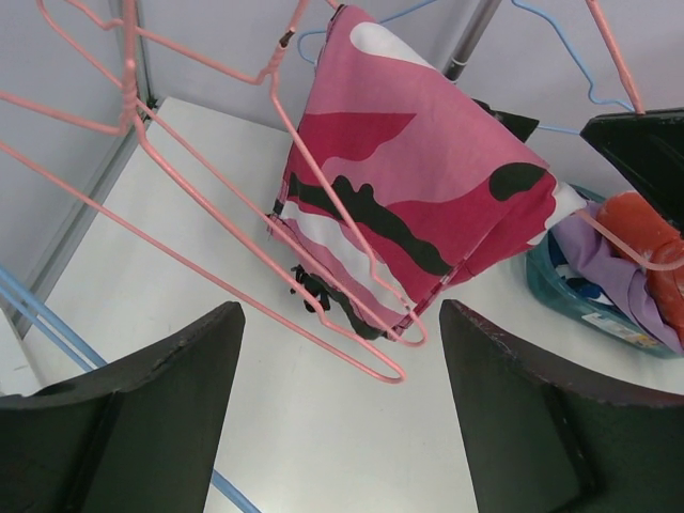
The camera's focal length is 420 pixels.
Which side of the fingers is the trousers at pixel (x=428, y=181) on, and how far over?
0.069 meters right.
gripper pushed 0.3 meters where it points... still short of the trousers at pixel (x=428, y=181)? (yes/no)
No.
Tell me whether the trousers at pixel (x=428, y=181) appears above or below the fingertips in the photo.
Above.
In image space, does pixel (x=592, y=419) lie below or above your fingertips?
Below.
